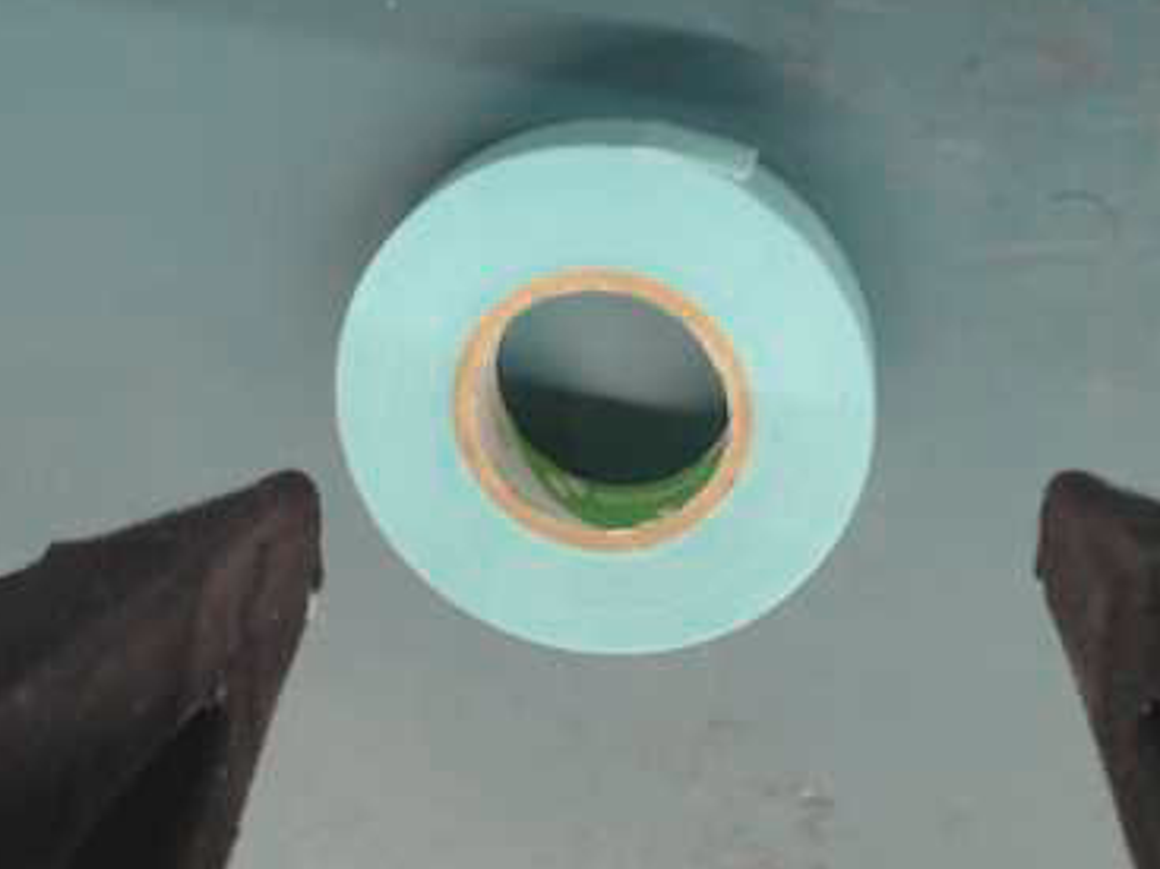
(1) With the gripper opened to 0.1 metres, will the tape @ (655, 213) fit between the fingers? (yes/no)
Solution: Yes.
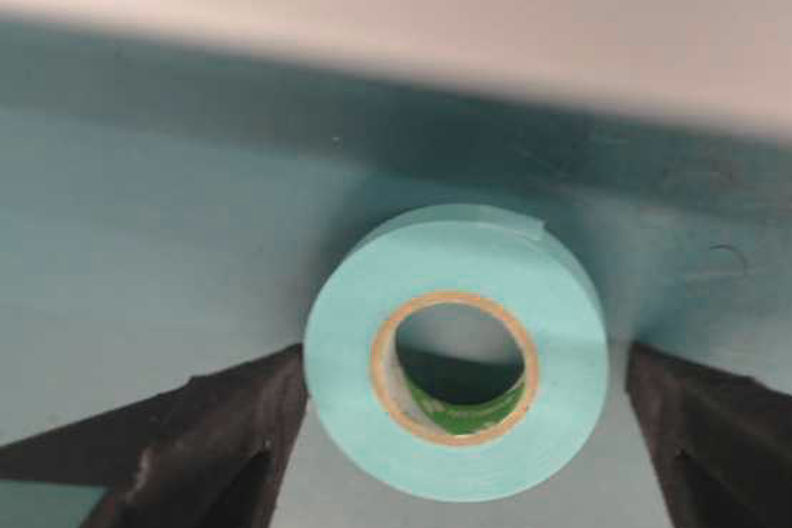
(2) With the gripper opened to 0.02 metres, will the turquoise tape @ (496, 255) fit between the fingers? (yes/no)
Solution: No.
